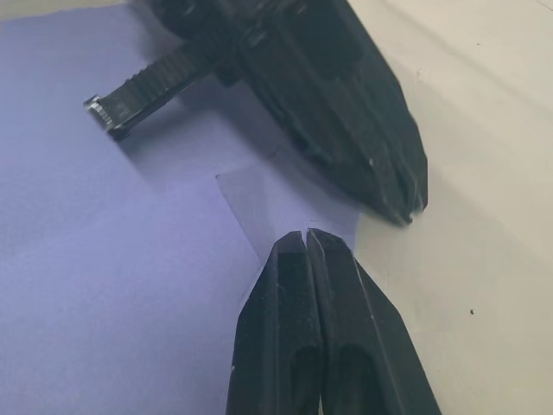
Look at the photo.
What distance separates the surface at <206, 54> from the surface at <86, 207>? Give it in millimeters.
I'd say 56 mm.
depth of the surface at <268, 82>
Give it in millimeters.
It's 93 mm away.
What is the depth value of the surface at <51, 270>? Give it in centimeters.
Maybe 8.5 cm.
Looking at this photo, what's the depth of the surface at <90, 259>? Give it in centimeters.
Roughly 8.8 cm from the viewpoint.
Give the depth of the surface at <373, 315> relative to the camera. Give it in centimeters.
Estimated at 6.4 cm.
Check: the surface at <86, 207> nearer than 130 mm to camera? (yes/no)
yes
